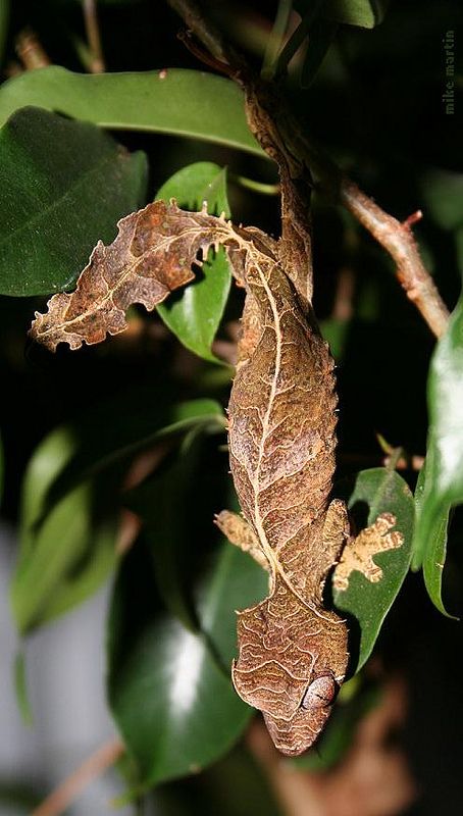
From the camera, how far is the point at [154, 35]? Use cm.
18.6 cm or so.
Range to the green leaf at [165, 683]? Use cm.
Maybe 17.2 cm.
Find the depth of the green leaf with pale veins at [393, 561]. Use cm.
It's 13.6 cm away.
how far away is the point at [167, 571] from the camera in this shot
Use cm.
Roughly 15.7 cm.
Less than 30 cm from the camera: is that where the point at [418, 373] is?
yes
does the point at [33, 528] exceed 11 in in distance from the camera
no
